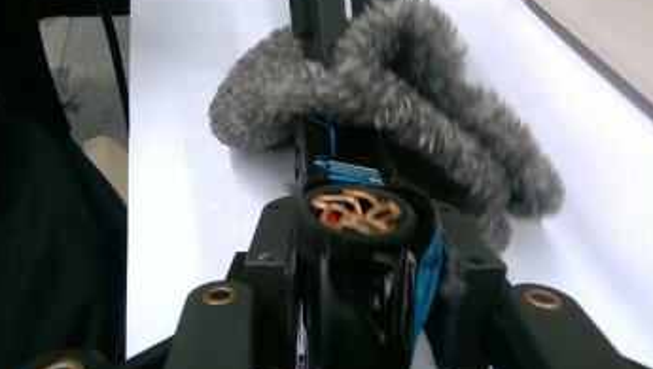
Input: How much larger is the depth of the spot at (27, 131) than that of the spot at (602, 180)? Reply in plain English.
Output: 11.6 centimeters, approximately.
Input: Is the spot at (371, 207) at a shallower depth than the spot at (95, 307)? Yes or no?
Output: yes
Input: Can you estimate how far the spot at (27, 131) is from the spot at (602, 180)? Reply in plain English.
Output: Just about 40.5 centimeters.
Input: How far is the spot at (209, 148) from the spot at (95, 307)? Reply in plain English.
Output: Approximately 12.7 centimeters.
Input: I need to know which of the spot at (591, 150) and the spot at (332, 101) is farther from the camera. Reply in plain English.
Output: My answer is the spot at (591, 150).
